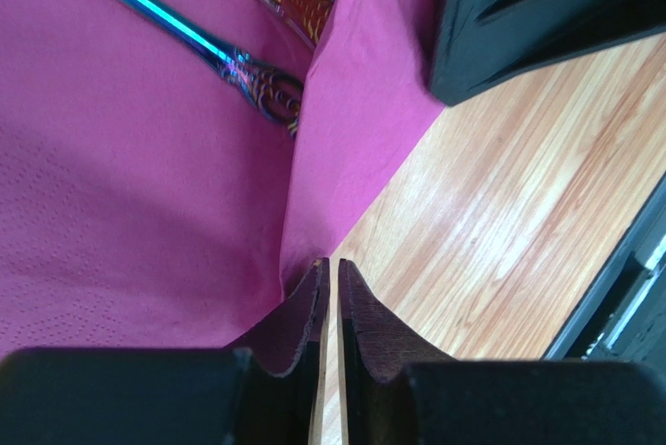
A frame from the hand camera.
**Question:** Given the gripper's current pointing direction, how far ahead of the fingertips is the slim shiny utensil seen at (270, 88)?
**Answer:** The slim shiny utensil seen at (270, 88) is 1.3 in ahead.

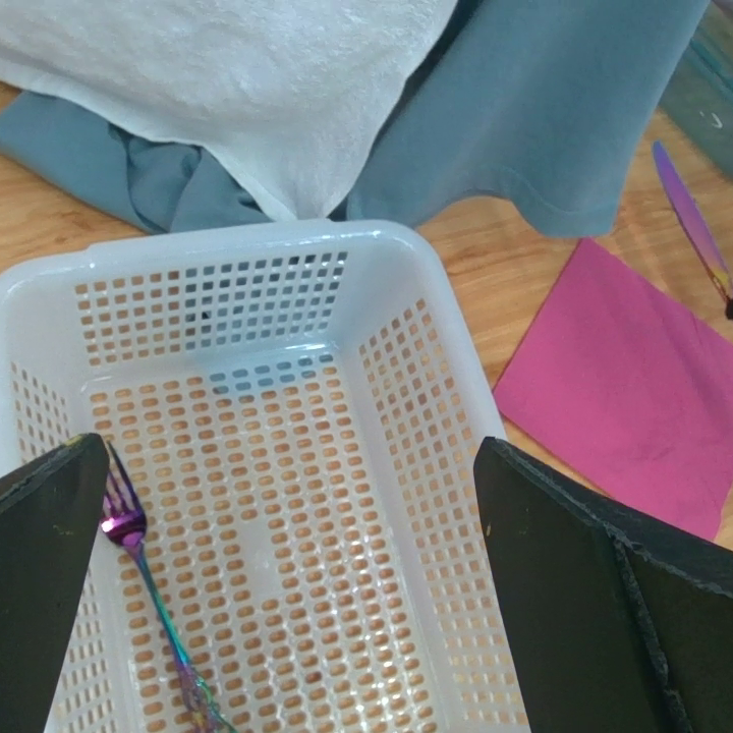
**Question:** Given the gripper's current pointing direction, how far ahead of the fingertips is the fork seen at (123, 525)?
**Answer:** The fork seen at (123, 525) is 4.2 in ahead.

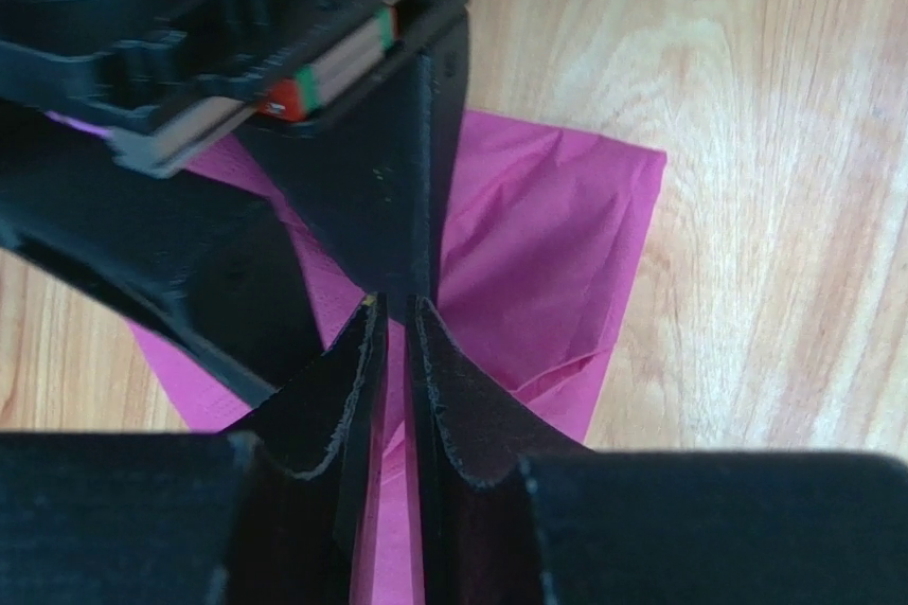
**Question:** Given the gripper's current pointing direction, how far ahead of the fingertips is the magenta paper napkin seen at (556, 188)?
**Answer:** The magenta paper napkin seen at (556, 188) is 1.6 in ahead.

